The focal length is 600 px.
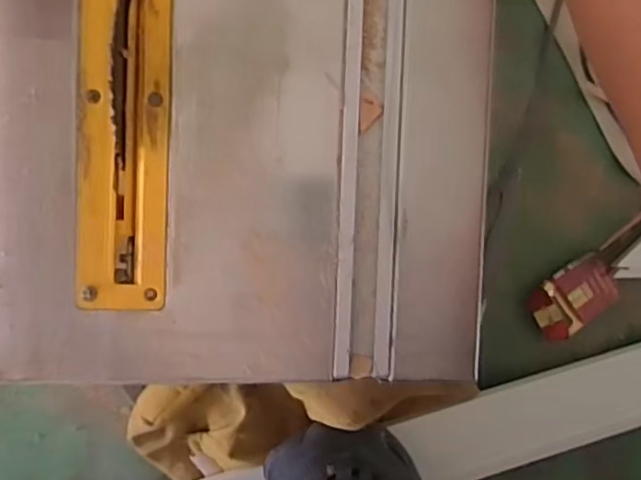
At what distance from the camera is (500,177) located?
66.2 centimetres

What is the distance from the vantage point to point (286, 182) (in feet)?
1.19

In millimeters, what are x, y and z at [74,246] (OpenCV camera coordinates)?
(-140, 3, 359)

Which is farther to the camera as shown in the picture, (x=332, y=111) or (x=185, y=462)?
(x=185, y=462)

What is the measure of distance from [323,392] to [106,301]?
24.8cm

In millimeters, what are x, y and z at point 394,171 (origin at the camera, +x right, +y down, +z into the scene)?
(45, -42, 365)

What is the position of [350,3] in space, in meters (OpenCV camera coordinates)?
(0.018, -0.142, 0.358)

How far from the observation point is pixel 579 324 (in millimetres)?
636

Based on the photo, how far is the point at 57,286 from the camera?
359 millimetres

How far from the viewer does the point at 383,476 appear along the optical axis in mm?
591

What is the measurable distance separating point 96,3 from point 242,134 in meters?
0.11

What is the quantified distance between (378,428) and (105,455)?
28.4cm

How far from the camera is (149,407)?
57.2 cm

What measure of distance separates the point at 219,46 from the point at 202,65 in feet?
0.05

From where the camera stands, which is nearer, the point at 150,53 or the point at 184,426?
the point at 150,53

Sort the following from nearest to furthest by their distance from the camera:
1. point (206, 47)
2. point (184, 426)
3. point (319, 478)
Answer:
1. point (206, 47)
2. point (319, 478)
3. point (184, 426)

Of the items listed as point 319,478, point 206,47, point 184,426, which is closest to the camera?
point 206,47

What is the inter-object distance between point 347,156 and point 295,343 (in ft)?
0.39

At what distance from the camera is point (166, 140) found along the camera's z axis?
35.7 centimetres

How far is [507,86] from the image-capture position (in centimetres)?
64.4

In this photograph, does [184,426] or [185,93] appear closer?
[185,93]

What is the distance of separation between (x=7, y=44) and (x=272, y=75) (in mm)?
147

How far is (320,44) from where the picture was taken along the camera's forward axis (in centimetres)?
35.8
